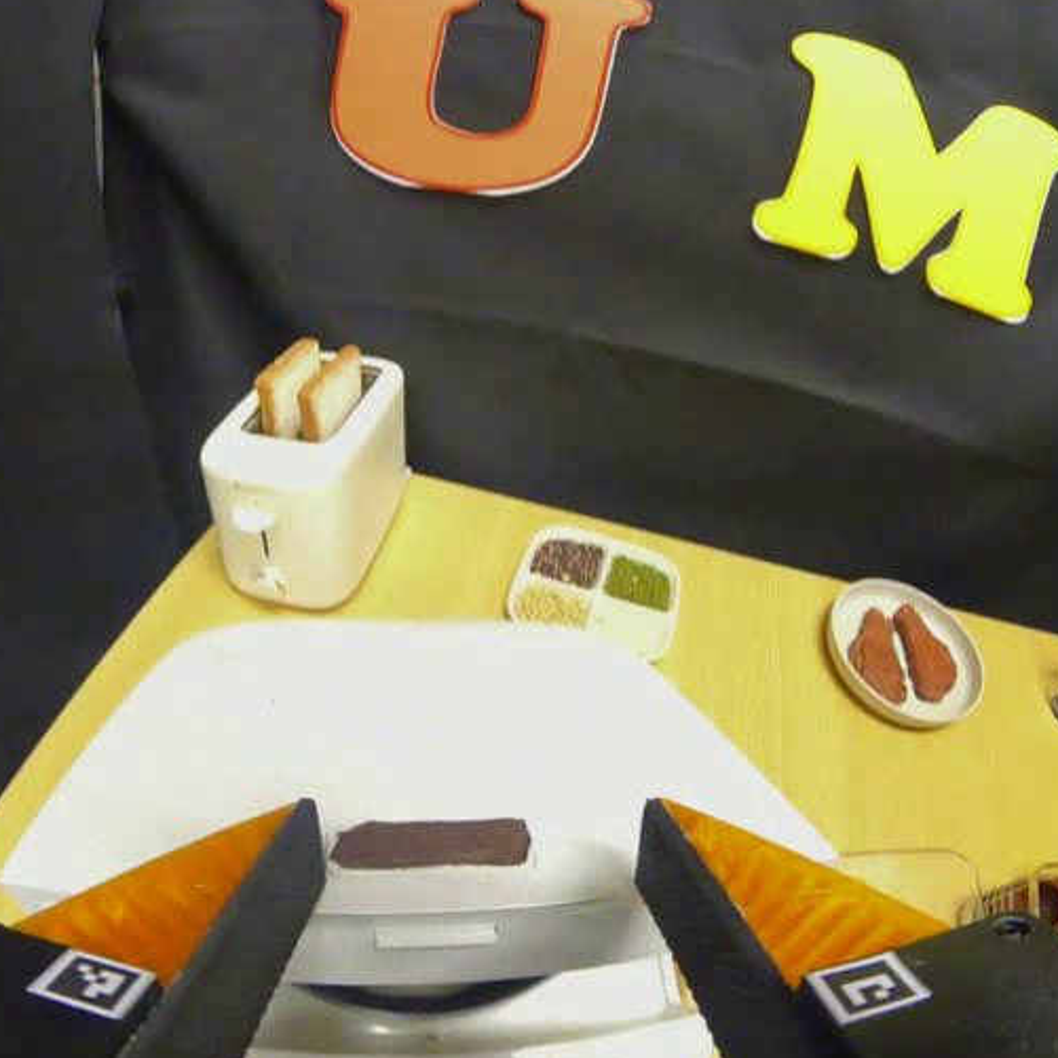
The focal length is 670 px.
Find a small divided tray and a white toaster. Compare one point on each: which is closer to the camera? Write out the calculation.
Small divided tray: pixel (590, 579), depth ≈ 59.8 cm
White toaster: pixel (300, 490), depth ≈ 46.6 cm
Comparison: 46.6 < 59.8
Closer: white toaster
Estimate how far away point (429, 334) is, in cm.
71.2
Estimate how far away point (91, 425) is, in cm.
71.8
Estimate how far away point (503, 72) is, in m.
0.51
